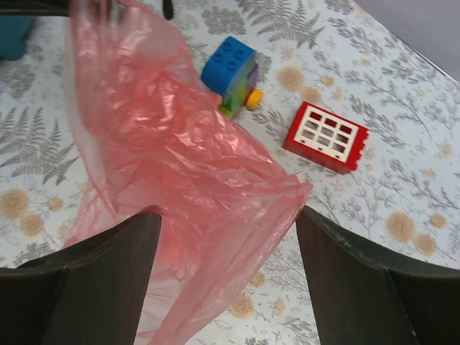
Which half of the photo would you search to find the small red box at x=321, y=136, right or left?

right

Is the small red box at x=321, y=136 closer to the image's left edge than to its right edge?

no

